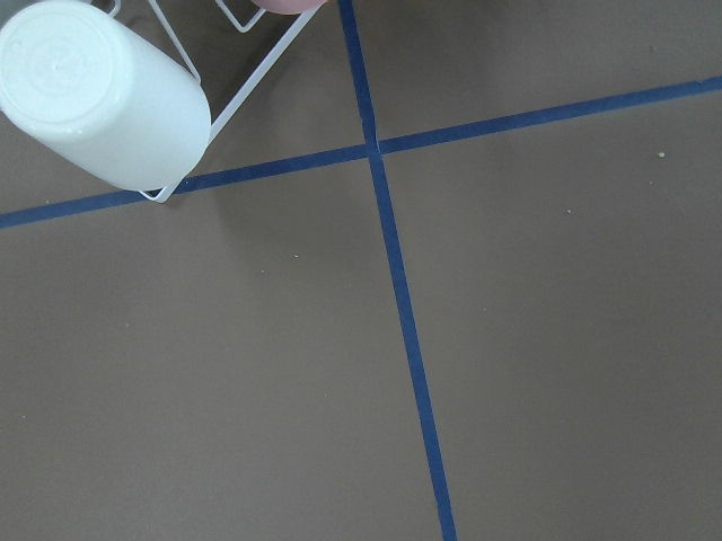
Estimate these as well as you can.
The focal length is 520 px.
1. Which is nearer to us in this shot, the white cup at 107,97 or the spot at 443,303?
Looks like the white cup at 107,97.
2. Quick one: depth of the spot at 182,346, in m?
That's 0.364 metres.
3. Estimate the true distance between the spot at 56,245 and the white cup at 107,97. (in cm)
About 20.3 centimetres apart.
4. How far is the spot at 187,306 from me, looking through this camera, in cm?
It's roughly 36.4 centimetres from the lens.
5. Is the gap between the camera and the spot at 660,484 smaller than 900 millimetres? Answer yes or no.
Yes
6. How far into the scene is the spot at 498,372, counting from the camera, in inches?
Around 14.4 inches.
